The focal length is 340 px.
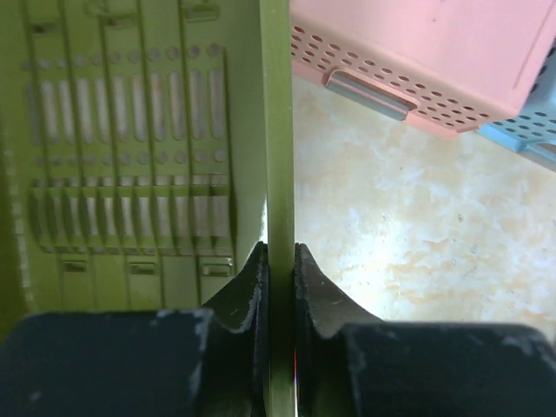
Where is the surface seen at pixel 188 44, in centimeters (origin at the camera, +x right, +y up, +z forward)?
(-5.3, 9.2, 18.8)

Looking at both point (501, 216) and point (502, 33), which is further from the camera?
point (501, 216)

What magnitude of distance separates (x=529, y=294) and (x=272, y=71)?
39.7cm

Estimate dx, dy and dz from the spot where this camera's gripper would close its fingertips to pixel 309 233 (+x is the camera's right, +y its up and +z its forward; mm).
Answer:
(26, -5, 190)

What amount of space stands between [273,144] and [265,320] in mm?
57

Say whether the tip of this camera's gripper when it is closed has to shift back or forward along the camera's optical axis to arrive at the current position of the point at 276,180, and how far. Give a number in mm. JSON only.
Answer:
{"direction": "back", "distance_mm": 37}

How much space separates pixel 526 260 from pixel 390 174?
0.18m

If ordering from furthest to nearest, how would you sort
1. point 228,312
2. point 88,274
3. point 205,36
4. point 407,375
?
point 88,274 → point 205,36 → point 228,312 → point 407,375

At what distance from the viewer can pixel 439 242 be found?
1.147 feet

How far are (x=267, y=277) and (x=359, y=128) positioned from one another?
25.2cm

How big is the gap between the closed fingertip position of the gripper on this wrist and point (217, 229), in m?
0.06

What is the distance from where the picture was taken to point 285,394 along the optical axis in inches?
4.54

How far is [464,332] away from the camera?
3.3 cm

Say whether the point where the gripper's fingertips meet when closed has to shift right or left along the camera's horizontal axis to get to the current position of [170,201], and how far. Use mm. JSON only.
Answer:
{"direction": "left", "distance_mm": 66}

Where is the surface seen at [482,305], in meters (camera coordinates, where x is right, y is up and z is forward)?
(0.216, -0.104, 0.363)

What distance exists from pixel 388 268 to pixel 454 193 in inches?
4.02

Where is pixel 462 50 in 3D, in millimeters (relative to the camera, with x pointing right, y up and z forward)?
(130, 114, 241)

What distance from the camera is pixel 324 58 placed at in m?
0.28

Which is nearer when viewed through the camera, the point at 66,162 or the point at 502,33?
the point at 66,162

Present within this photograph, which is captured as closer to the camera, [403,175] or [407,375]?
[407,375]

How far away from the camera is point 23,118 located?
20.1 centimetres

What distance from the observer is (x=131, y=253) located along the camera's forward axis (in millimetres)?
205

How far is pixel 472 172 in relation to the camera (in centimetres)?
34.2

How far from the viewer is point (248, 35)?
184mm

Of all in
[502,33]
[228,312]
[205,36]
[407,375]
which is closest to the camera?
[407,375]

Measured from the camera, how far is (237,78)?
7.37 inches
